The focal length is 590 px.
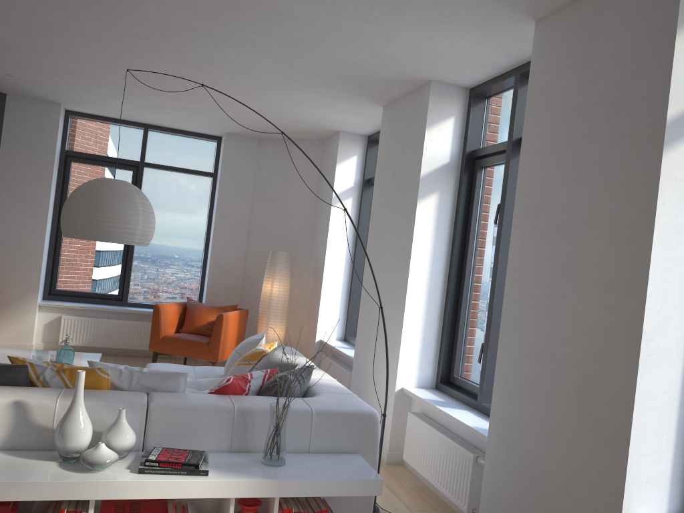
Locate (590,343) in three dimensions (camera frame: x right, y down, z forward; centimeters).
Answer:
(112, 39, 268)

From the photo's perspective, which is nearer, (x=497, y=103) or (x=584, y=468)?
(x=584, y=468)

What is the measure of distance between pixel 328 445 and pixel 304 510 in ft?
1.33

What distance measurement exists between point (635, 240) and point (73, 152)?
6.96m

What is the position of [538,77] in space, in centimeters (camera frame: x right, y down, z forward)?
(109, -99, 329)

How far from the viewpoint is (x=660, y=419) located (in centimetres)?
245

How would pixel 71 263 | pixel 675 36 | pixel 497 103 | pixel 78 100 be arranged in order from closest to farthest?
pixel 675 36 → pixel 497 103 → pixel 78 100 → pixel 71 263

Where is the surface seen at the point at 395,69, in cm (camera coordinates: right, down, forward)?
(41, -141, 446)

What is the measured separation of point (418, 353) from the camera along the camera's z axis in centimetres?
464

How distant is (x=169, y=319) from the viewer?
6.79 meters

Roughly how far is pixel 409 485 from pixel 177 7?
3568 millimetres

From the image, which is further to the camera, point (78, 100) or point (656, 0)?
point (78, 100)

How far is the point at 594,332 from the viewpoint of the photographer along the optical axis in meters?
2.66

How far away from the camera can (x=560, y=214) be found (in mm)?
2971

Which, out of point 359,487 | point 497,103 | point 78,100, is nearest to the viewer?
point 359,487

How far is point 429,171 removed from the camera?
4625 mm

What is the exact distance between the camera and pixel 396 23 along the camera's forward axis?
11.8 feet

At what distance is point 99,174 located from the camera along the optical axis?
303 inches

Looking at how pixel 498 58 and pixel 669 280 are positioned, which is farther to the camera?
pixel 498 58

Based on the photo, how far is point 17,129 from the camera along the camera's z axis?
6.97m

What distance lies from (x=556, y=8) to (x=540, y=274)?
1.43 metres

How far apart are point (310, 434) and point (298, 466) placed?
9.7 inches

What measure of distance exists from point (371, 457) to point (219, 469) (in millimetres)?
879
